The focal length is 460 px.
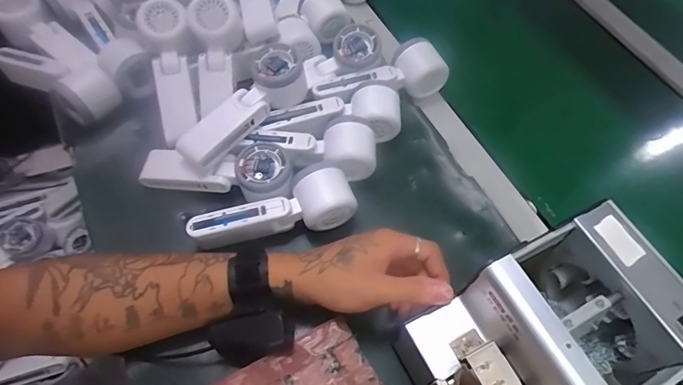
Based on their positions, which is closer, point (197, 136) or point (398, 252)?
point (398, 252)

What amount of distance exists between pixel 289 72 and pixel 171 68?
13.7 cm

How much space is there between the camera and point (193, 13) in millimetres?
505

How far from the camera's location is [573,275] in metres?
0.395

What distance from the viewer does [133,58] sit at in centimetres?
52.9

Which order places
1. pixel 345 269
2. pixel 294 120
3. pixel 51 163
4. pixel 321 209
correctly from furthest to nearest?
pixel 51 163, pixel 294 120, pixel 321 209, pixel 345 269

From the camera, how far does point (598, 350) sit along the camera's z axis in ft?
1.241

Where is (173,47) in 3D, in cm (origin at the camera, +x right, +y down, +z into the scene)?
(-18.5, -15.9, 50.5)

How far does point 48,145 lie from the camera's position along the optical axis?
720 mm

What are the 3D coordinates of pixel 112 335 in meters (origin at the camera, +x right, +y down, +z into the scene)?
(-0.192, 0.119, 0.384)

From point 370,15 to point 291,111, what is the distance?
0.226 metres

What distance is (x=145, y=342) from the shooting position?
0.404m

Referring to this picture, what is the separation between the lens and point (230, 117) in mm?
476

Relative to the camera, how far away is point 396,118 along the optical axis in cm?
51.8

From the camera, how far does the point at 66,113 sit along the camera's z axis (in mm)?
534

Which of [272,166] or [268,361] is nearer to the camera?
[268,361]

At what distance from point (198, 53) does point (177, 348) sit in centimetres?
30.6

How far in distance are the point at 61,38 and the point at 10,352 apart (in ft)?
1.228

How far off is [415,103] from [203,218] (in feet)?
0.967

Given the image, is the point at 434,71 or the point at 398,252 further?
the point at 434,71

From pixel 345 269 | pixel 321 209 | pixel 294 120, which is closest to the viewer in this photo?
pixel 345 269

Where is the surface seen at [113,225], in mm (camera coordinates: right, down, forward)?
(-274, 40, 552)

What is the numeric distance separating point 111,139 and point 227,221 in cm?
19.7
